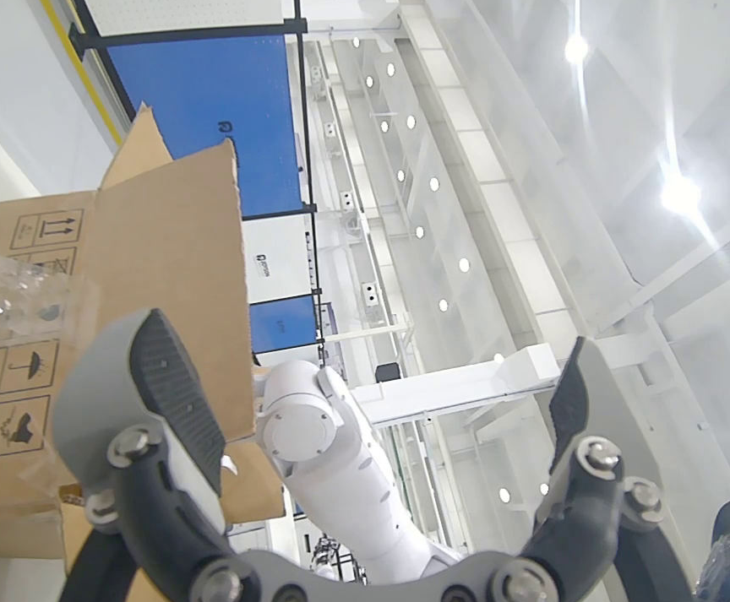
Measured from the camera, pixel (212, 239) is 27 cm away.
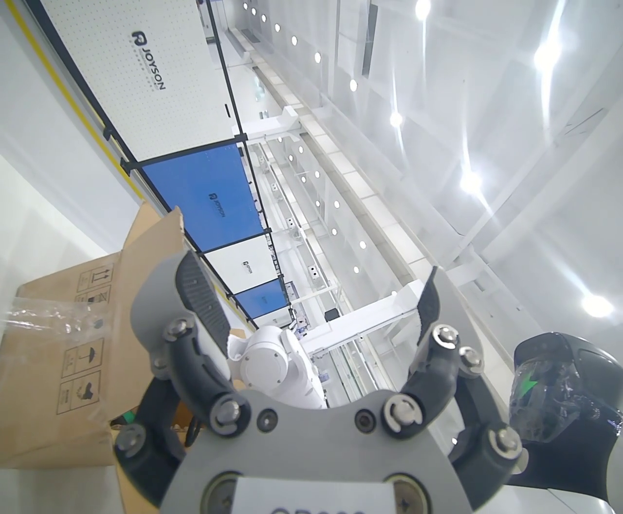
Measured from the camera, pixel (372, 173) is 605 cm away.
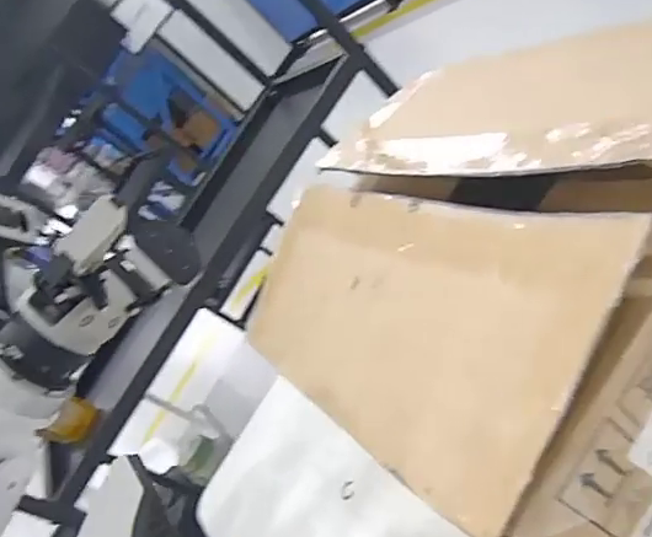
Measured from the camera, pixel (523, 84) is 32 cm away.
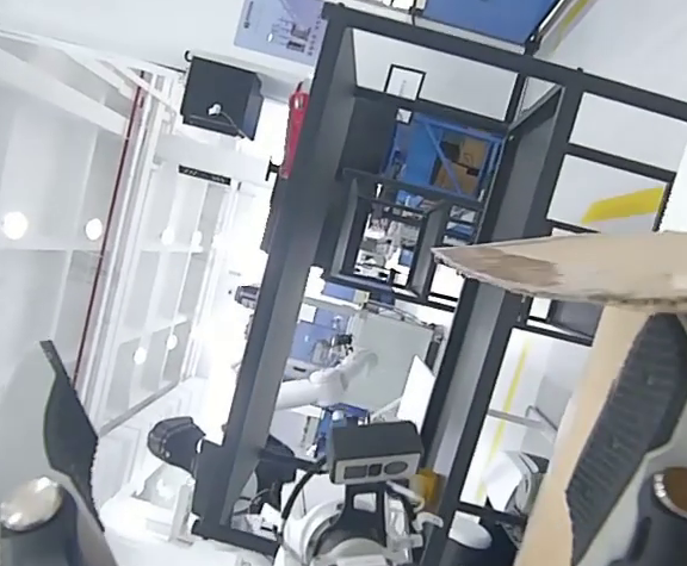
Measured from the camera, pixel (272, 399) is 102 cm away.
